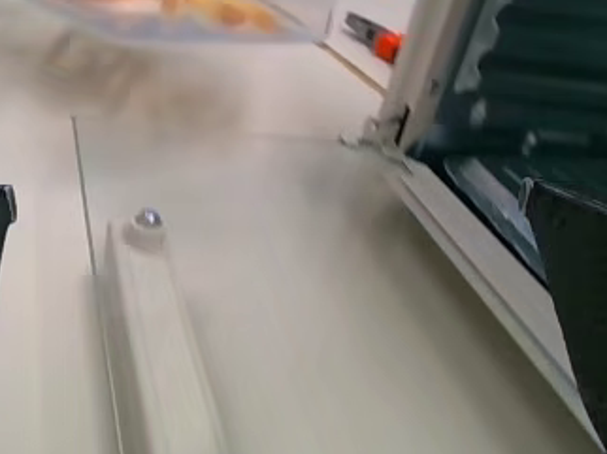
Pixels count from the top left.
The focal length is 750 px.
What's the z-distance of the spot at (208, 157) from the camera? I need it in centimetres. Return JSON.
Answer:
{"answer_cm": 37.7}
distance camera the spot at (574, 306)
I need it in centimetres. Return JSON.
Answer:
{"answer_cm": 9.5}
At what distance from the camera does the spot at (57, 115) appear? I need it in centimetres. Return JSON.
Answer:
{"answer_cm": 37.4}
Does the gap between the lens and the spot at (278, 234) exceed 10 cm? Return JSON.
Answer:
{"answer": true}
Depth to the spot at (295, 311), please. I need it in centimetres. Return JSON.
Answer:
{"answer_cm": 28.4}
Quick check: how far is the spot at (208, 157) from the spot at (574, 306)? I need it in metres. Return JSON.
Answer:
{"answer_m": 0.297}
